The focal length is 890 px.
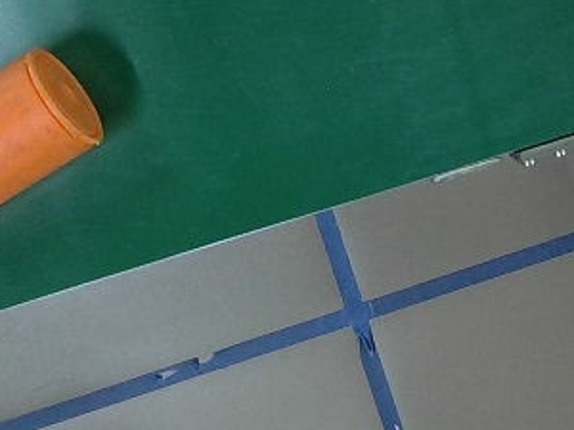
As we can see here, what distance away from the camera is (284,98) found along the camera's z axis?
384 millimetres

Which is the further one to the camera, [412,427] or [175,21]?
[412,427]

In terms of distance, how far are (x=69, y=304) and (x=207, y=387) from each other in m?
0.084

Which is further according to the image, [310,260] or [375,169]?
[310,260]

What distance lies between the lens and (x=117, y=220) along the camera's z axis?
0.401 meters

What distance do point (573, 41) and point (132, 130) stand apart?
0.194m

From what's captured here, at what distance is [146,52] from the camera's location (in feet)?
1.265

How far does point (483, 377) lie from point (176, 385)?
0.164m

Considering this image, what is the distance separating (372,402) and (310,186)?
0.156m

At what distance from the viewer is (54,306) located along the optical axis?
1.596ft

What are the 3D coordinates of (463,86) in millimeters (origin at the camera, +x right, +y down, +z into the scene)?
(76, -55, 377)

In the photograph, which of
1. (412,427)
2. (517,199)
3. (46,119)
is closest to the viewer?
(46,119)

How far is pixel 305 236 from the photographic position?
0.471 metres

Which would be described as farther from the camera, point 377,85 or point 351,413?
point 351,413

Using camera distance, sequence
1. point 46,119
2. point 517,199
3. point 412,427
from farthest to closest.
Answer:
1. point 412,427
2. point 517,199
3. point 46,119

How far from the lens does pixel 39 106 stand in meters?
0.365

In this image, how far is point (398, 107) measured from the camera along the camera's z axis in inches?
14.99

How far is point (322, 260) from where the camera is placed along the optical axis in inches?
18.65

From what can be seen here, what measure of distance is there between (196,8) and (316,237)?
0.478ft

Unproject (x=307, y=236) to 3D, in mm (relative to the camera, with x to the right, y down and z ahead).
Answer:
(11, 11, 471)

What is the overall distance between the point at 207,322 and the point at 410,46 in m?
0.193

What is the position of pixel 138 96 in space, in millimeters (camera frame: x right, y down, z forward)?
(-63, -51, 390)

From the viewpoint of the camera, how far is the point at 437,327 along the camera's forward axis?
1.571 ft
